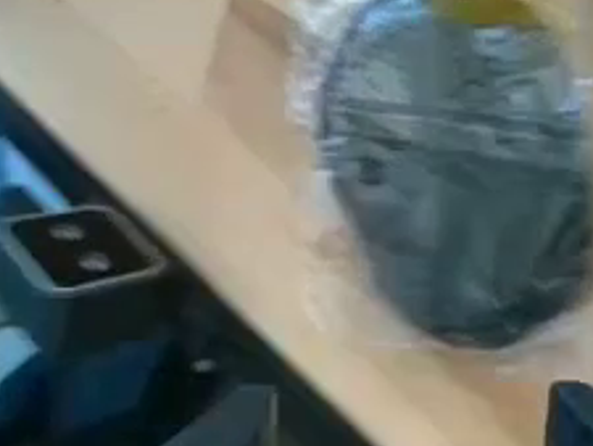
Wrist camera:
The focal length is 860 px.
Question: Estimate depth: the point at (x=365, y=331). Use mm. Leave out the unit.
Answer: 251

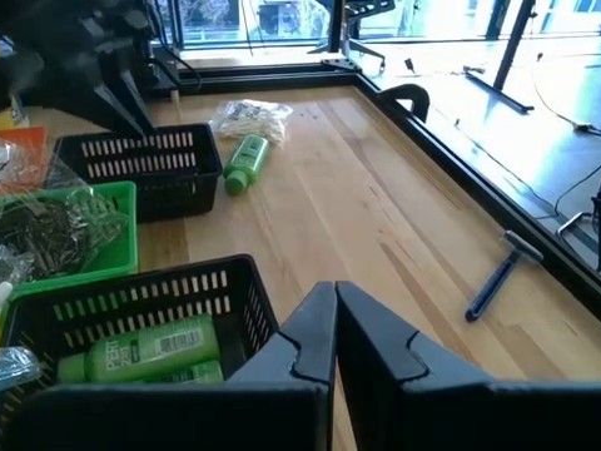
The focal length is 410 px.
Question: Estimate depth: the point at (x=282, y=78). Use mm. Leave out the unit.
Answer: 687

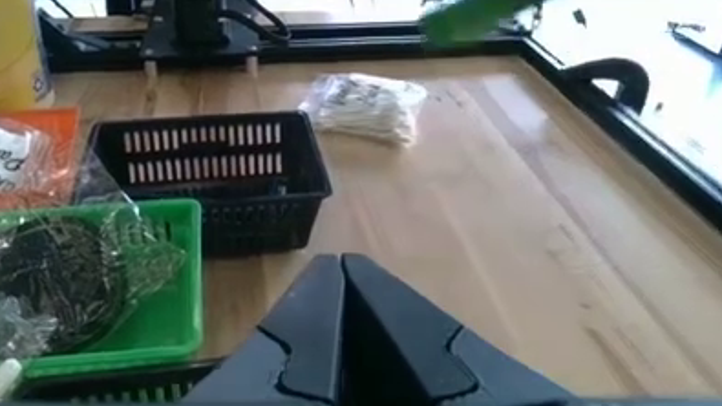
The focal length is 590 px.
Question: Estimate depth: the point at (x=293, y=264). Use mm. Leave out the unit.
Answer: 382

